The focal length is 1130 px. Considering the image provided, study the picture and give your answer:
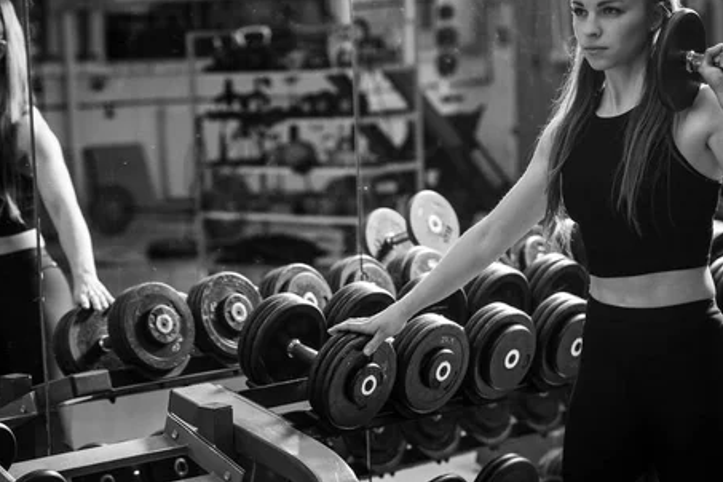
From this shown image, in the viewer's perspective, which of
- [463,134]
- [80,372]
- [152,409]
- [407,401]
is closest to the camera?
[407,401]

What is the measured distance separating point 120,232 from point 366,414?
2.80 metres

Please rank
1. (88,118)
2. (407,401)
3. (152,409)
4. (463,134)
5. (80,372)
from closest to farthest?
(407,401)
(80,372)
(152,409)
(88,118)
(463,134)

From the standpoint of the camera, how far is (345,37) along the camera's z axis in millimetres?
7318

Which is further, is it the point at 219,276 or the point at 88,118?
the point at 88,118

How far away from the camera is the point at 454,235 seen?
3.71 m

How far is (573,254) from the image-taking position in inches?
128

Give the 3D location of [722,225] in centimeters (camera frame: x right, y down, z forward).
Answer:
(109, -5, 343)

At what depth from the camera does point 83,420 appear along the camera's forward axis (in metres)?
3.09

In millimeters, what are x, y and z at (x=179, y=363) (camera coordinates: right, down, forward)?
(-475, 319, 2945)

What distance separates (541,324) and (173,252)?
3272 mm

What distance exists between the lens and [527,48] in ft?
15.2

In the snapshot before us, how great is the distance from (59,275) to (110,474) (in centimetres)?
53

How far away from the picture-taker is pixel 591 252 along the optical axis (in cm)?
204

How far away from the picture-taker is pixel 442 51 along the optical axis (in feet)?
24.5

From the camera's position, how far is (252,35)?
682 cm

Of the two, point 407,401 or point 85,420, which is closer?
point 407,401

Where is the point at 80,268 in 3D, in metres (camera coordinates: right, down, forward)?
(-0.74, 0.07, 2.96)

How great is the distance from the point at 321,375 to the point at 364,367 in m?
0.09

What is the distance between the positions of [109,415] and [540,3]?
2.25 meters

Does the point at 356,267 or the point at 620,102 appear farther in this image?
the point at 356,267

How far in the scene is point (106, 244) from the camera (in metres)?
4.06

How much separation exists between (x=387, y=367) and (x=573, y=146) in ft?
2.11
